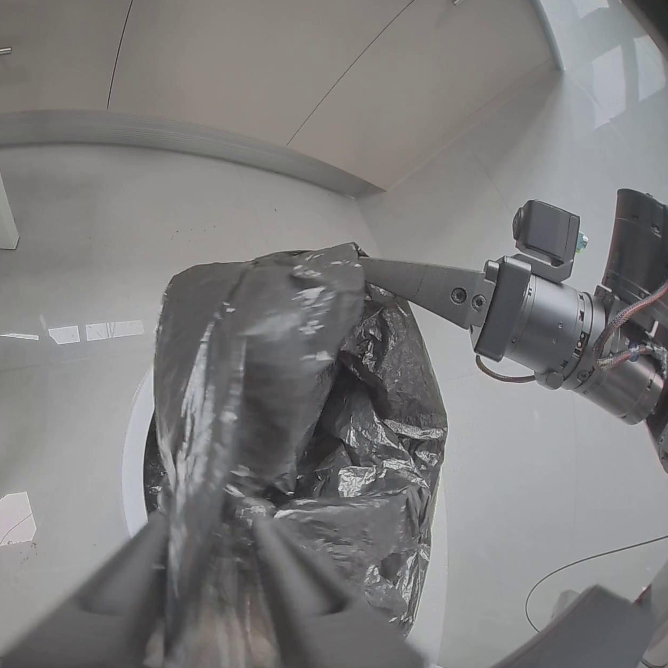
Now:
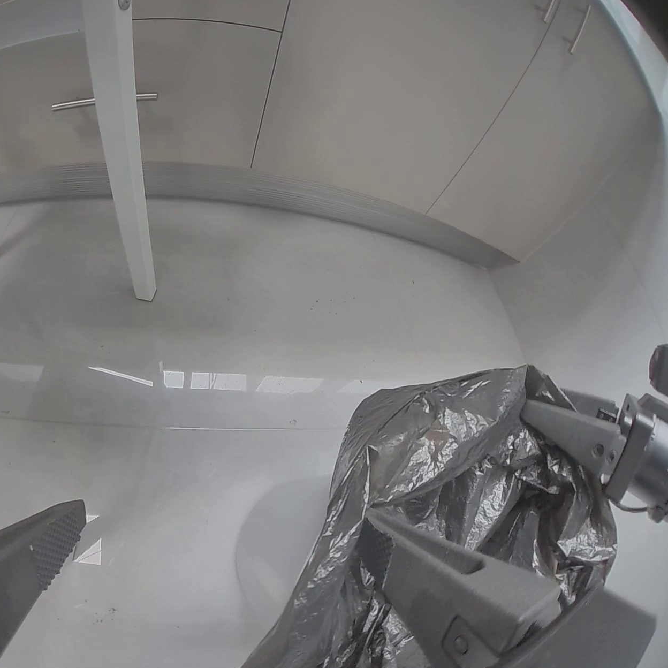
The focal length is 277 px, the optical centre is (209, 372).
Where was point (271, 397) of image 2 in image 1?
[138, 323]
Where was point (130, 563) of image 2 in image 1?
[38, 496]
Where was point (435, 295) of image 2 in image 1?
[298, 221]
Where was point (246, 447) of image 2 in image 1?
[120, 369]
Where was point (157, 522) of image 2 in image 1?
[52, 453]
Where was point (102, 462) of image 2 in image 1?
out of view
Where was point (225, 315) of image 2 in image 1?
[88, 253]
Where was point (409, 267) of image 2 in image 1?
[272, 197]
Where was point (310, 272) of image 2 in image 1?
[171, 205]
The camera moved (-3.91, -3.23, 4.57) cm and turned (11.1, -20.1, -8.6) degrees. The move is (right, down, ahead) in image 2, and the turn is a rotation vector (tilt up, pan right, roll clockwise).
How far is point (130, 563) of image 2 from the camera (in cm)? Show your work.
Same point in image 1: (38, 496)
Lens distortion: too large to triangulate
Depth by eye ≈ 27.8 cm
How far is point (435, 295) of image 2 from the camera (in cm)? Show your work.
Same point in image 1: (298, 221)
Lens distortion: too large to triangulate
Depth by eye ≈ 50.6 cm
